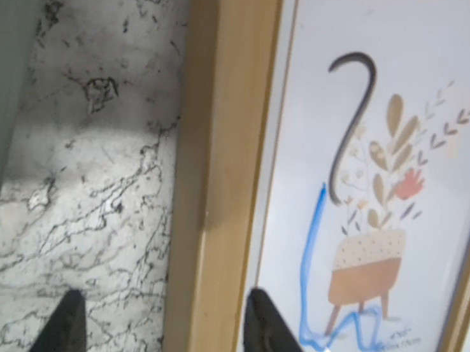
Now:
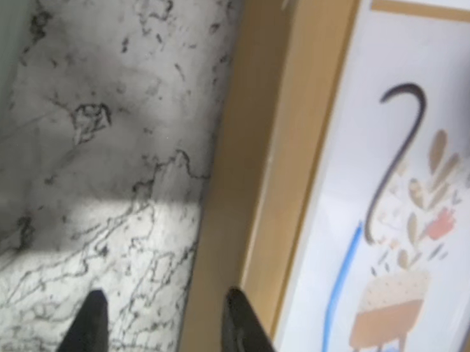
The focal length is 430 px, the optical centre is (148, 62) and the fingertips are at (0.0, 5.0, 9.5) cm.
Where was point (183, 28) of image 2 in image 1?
[175, 9]
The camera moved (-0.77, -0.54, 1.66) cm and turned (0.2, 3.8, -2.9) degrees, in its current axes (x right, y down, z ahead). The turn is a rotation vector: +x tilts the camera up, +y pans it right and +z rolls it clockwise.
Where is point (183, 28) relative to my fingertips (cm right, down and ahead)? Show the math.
In image 1: (175, 9)
Lens distortion: small
Without the rotation = (175, 9) rotated by (-0.2, -3.8, 2.9) degrees = (149, 11)
Parallax in x = 149 - 183 = -34 px
Pixels from centre = 149 - 148 = 1 px
Depth = (focal length * move right - pixels from centre * move ahead) / parallax = (430 * (-0.77) - 1 * 1.66) / (-34) = (-331.1 - 1.66) / (-34) = -332.76 / (-34) = 9.8 cm
Right of the camera = (x - centre x) * depth / focal length = (183 - 148) * 9.8 / 430 = 0.8 cm
Down from the camera = (y - centre y) * depth / focal length = (28 - 62) * 9.8 / 430 = -0.8 cm
From the fingertips = (right, down, depth) - fingertips = (0.8, -0.8, 9.8) - (0.0, 5.0, 9.5) = (0.8, -5.8, 0.3) cm
Between the fingers? no
